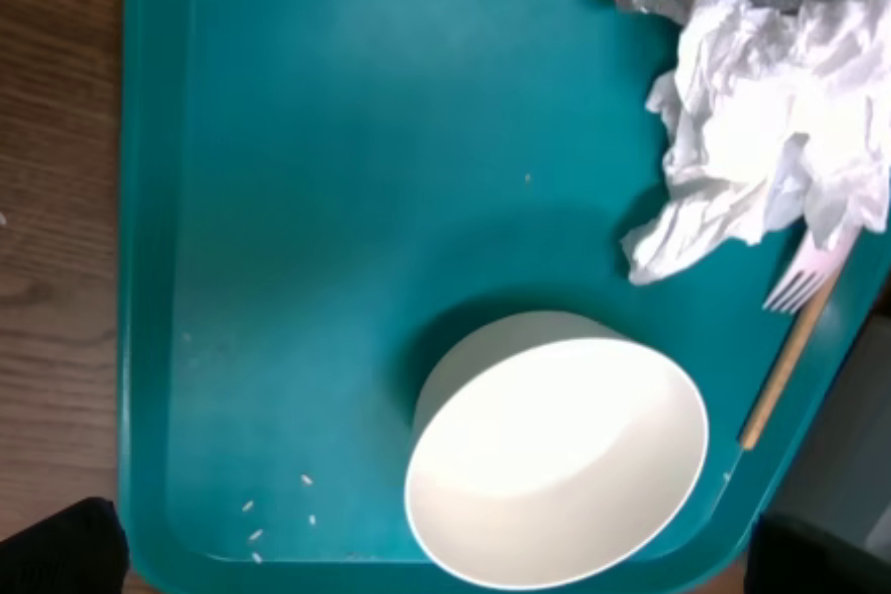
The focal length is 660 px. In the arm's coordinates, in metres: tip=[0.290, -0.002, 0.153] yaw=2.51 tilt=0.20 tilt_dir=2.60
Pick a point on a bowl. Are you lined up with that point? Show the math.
Bowl: at (558, 451)
Spot straight below the gripper: (351, 210)
Offset right in the picture: about 0.088 m
Offset up in the picture: about -0.117 m
Picture right, in the arm's axes = (cos(yaw), sin(yaw)) = (cos(2.51), sin(2.51)) = (-0.807, 0.590)
Picture up, in the arm's axes = (-sin(yaw), cos(yaw)) = (-0.590, -0.807)
Move = offset right * picture right + offset up * picture up = 0.088 * (-0.807, 0.590) + (-0.117) * (-0.590, -0.807) = (-0.002, 0.146) m
Target = tip + move = (0.290, -0.002) + (-0.002, 0.146) = (0.288, 0.144) m
Distance to move = sqrt((-0.002)^2 + 0.146^2) = 0.146 m
Lined up (within 0.02 m)? 0.146 >= 0.02, so no
